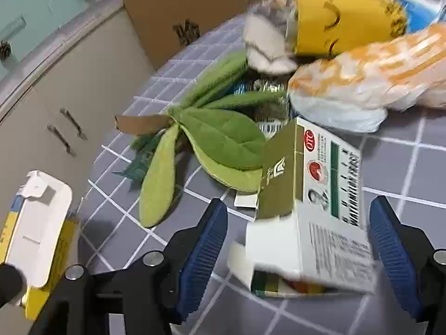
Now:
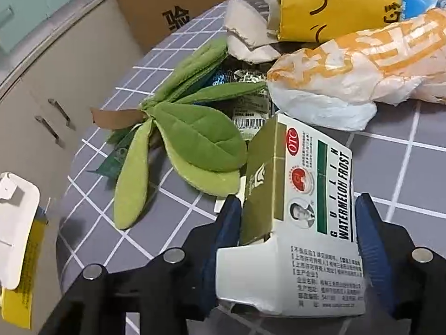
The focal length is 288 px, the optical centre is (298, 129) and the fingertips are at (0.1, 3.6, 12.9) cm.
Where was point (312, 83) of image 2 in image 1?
[328, 91]
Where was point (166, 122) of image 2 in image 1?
[194, 126]
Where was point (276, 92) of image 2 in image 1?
[296, 99]
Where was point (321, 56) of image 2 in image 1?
[336, 67]
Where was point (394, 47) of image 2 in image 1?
[401, 58]
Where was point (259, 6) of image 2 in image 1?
[276, 21]
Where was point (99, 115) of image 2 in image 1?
[123, 121]
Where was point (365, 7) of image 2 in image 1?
[374, 22]
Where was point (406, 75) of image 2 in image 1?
[412, 83]
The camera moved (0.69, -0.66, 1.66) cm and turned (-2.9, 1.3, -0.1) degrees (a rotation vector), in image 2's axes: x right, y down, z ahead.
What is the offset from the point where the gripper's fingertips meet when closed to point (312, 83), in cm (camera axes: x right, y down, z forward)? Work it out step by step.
Match in image 1: (328, 91)
Lens distortion: too large to triangulate
Estimated depth ≈ 14.3 cm
Right of the camera = (x - centre x) * depth / focal length = (312 - 298) * 14.3 / 288 = 0.7 cm
Down from the camera = (y - centre y) * depth / focal length = (83 - 129) * 14.3 / 288 = -2.3 cm
From the fingertips = (right, down, depth) - fingertips = (0.7, -2.3, 14.3) - (0.1, 3.6, 12.9) = (0.6, -5.9, 1.4) cm
Between the fingers? no
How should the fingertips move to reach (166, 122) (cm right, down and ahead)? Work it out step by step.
Match in image 1: (194, 126)
Lens distortion: too large to triangulate
Estimated depth ≈ 15.1 cm
Right of the camera ≈ -7.5 cm
Down from the camera ≈ -0.4 cm
From the fingertips = (right, down, depth) - fingertips = (-7.5, -0.4, 15.1) - (0.1, 3.6, 12.9) = (-7.6, -4.0, 2.2) cm
Between the fingers? no
